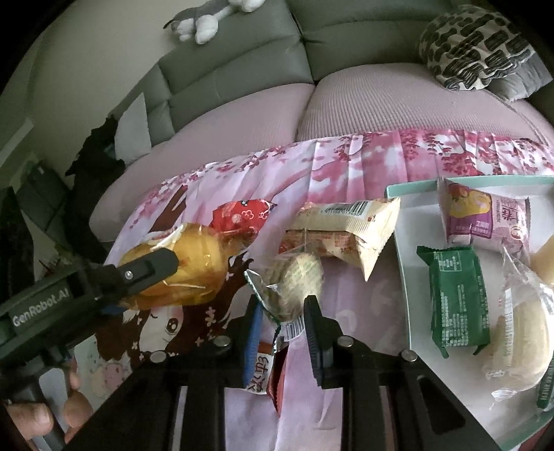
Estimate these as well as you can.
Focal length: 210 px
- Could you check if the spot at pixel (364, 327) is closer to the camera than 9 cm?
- no
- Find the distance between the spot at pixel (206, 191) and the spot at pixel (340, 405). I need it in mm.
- 333 mm
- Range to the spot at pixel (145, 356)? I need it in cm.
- 20 cm
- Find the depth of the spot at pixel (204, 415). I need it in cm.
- 4 cm
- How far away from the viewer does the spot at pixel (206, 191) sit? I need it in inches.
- 13 in
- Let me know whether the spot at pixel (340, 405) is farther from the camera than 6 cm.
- yes
